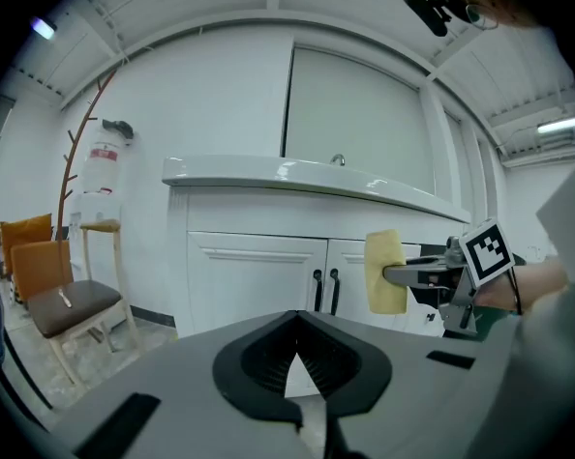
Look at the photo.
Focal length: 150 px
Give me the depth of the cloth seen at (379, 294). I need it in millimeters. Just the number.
214
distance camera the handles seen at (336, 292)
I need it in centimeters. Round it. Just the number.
28
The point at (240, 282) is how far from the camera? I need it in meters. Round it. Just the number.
0.28
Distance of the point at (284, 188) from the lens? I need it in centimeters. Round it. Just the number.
28
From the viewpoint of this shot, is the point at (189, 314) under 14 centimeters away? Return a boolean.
false
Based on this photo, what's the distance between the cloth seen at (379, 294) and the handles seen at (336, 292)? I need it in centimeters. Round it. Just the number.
9
